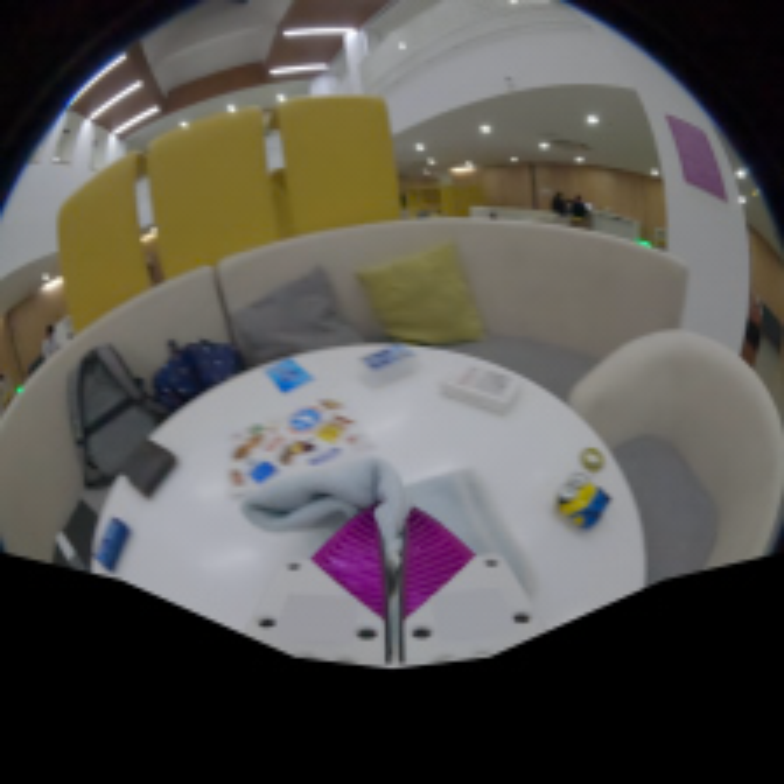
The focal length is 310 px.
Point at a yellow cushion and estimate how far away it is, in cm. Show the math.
Pixel: (425, 299)
Endpoints: (381, 316), (468, 289)
Apparent span = √((468 - 381)² + (316 - 289)²) = 91 px
Actual span ≈ 35.9 cm
Depth = focal length · actual span / apparent span = 310 · 35.9 / 91 = 122.3 cm
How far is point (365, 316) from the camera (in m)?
1.243
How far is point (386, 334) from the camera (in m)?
1.258
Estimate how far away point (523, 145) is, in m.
4.598
